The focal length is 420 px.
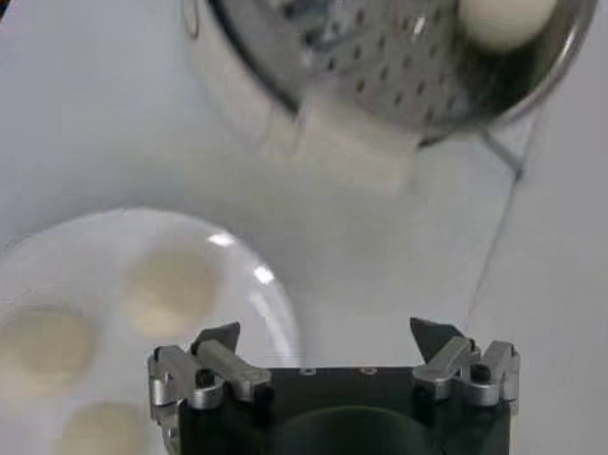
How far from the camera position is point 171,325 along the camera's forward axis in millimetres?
410

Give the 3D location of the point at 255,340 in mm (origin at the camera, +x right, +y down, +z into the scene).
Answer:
(-50, 118, 437)

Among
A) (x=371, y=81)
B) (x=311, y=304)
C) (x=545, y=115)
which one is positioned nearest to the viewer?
(x=371, y=81)

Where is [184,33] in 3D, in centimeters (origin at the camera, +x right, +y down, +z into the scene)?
(-11.7, -19.0, 41.2)

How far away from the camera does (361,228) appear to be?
1.595 ft

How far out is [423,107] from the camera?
0.35 meters

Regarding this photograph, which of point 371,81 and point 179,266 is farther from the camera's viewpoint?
point 179,266

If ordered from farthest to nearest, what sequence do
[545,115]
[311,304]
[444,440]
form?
[545,115] > [311,304] > [444,440]

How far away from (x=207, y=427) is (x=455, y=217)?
1.524 feet

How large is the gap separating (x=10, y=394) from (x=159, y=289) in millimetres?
151

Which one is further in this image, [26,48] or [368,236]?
[368,236]

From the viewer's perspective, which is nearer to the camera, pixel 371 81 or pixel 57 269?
pixel 371 81

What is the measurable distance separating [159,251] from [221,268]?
61 mm

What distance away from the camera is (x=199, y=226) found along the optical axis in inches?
15.74

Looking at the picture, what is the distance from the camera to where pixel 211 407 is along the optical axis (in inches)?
5.58

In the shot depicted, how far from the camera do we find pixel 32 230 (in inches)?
14.59

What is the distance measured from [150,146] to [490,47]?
31.8 centimetres

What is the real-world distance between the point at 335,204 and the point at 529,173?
29.1 centimetres

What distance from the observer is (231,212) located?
1.419 ft

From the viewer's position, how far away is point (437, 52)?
347mm

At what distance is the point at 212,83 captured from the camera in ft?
1.29

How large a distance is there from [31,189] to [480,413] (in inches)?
15.38

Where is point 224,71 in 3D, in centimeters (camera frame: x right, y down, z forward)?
(-6.5, -12.6, 34.0)
